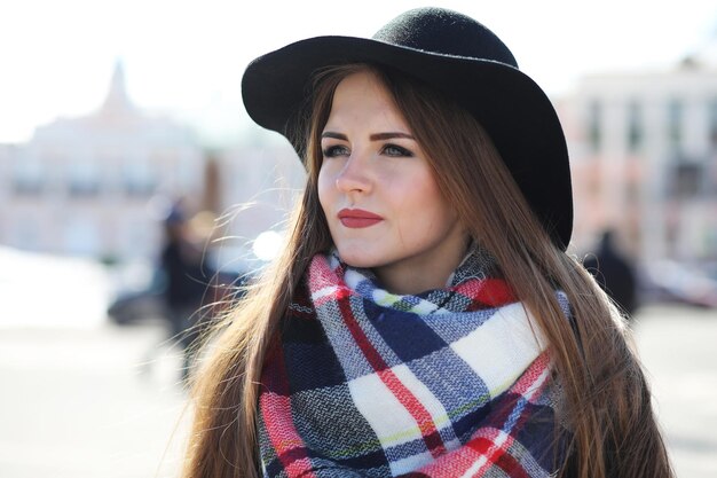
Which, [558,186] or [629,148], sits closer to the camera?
[558,186]

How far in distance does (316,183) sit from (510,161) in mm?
465

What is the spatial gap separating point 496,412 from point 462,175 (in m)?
0.50

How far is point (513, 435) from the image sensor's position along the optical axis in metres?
1.94

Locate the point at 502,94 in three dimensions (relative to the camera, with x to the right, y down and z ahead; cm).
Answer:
(30, -30, 213)

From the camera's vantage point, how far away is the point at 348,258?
2174 millimetres

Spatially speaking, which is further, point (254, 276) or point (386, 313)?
point (254, 276)

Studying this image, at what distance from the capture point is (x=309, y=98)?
2432mm

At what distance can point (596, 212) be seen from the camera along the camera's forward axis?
5038 centimetres

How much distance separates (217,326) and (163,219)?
23.7ft

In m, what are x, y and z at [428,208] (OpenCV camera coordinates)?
(0.15, -0.07, 2.18)

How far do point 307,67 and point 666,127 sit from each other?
51.7 m

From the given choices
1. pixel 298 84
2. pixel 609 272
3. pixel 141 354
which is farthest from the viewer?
pixel 141 354

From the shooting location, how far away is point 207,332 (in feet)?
9.11

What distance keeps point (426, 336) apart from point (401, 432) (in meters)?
0.19

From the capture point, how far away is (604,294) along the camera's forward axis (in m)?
2.26

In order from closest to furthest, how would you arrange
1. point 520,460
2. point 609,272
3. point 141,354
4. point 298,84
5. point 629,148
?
point 520,460 → point 298,84 → point 609,272 → point 141,354 → point 629,148

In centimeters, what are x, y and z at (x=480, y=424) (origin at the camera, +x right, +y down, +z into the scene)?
(23, 35, 197)

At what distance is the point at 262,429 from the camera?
2043 millimetres

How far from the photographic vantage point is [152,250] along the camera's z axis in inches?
2363

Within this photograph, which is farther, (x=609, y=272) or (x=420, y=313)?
(x=609, y=272)

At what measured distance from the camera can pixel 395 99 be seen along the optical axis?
2.16m

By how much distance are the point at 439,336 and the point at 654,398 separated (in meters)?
0.51
